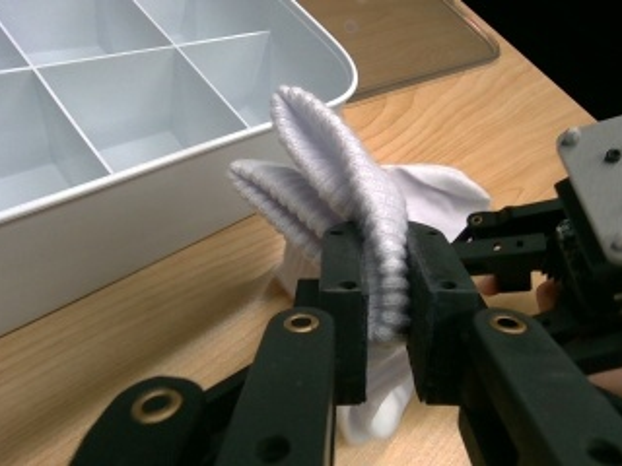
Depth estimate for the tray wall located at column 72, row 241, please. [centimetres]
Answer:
Along the camera's viewing axis, the tray wall located at column 72, row 241 is 21.0 centimetres out.
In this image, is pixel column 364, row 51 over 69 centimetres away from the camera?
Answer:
No.
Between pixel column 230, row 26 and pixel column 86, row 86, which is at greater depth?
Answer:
Of pixel column 230, row 26 and pixel column 86, row 86, the camera is farther from pixel column 230, row 26.
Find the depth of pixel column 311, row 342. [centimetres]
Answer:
From the lens, pixel column 311, row 342 is about 7.1 centimetres away.
